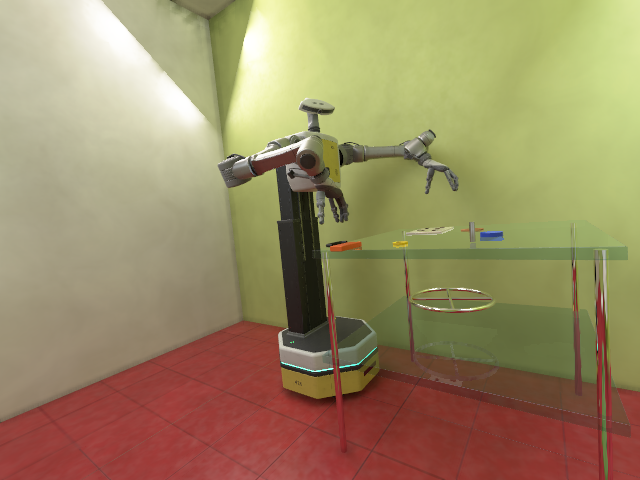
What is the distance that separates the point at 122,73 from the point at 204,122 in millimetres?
652

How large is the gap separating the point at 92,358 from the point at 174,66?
2.190 metres

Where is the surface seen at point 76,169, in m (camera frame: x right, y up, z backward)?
(-1.501, 0.435, -1.924)

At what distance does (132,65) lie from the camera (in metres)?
2.207

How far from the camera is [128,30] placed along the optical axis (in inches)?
86.33

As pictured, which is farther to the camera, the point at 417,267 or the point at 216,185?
the point at 216,185

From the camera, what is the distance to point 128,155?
2168 millimetres

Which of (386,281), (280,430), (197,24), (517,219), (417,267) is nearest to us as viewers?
(280,430)

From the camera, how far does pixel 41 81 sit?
5.910ft

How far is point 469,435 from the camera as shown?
4.033 ft

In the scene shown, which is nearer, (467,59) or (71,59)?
(467,59)

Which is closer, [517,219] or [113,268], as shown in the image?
[517,219]

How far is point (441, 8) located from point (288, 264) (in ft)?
5.245

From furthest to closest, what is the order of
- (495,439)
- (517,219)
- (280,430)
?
(517,219) → (280,430) → (495,439)

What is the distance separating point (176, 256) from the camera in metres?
2.427

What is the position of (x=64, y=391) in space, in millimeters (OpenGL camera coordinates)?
(-1509, -895, -1843)

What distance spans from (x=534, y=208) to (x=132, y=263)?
246.1 cm

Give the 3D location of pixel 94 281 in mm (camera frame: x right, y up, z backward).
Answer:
(-1433, -264, -1982)

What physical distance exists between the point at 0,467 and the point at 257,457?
109.2 cm

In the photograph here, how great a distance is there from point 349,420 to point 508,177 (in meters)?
1.403

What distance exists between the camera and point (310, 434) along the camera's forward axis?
4.330ft

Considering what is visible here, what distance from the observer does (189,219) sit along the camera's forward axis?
2526 mm

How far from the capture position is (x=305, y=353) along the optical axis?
1.527m
